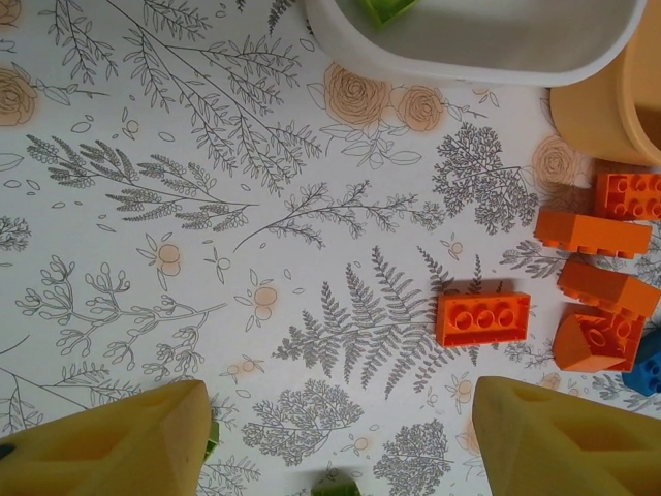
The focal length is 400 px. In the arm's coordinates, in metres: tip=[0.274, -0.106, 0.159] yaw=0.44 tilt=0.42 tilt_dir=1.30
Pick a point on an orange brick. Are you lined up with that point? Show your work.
Orange brick: at (471, 319)
Where the gripper would land: (268, 276)
Gap right in the picture ≈ 0.127 m
Gap up in the picture ≈ -0.034 m
Picture right, in the arm's axes = (cos(yaw), sin(yaw)) = (cos(0.44), sin(0.44)) = (0.905, 0.426)
Picture up, in the arm's axes = (-sin(yaw), cos(yaw)) = (-0.426, 0.905)
Move = gap right · picture right + gap up · picture up = 0.127 · (0.905, 0.426) + (-0.034) · (-0.426, 0.905) = (0.129, 0.023) m
New position = tip + move = (0.274, -0.106) + (0.129, 0.023) = (0.403, -0.083) m
Length of the move = √(0.129² + 0.023²) = 0.131 m
Lined up (within 0.02 m)? 0.131 ≥ 0.02, so no
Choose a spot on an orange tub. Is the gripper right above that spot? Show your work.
Orange tub: at (606, 114)
Where the gripper would land: (268, 276)
Gap right in the picture ≈ 0.176 m
Gap up in the picture ≈ 0.087 m
Picture right, in the arm's axes = (cos(yaw), sin(yaw)) = (cos(0.44), sin(0.44)) = (0.905, 0.426)
Picture up, in the arm's axes = (-sin(yaw), cos(yaw)) = (-0.426, 0.905)
Move = gap right · picture right + gap up · picture up = 0.176 · (0.905, 0.426) + 0.087 · (-0.426, 0.905) = (0.122, 0.154) m
New position = tip + move = (0.274, -0.106) + (0.122, 0.154) = (0.396, 0.048) m
Length of the move = √(0.122² + 0.154²) = 0.196 m
Lined up (within 0.02 m)? 0.196 ≥ 0.02, so no
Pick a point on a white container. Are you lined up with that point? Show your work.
White container: at (446, 41)
Where the gripper would land: (268, 276)
Gap right in the picture ≈ 0.108 m
Gap up in the picture ≈ 0.135 m
Picture right, in the arm's axes = (cos(yaw), sin(yaw)) = (cos(0.44), sin(0.44)) = (0.905, 0.426)
Picture up, in the arm's axes = (-sin(yaw), cos(yaw)) = (-0.426, 0.905)
Move = gap right · picture right + gap up · picture up = 0.108 · (0.905, 0.426) + 0.135 · (-0.426, 0.905) = (0.040, 0.168) m
New position = tip + move = (0.274, -0.106) + (0.040, 0.168) = (0.314, 0.062) m
Length of the move = √(0.040² + 0.168²) = 0.173 m
Lined up (within 0.02 m)? 0.173 ≥ 0.02, so no
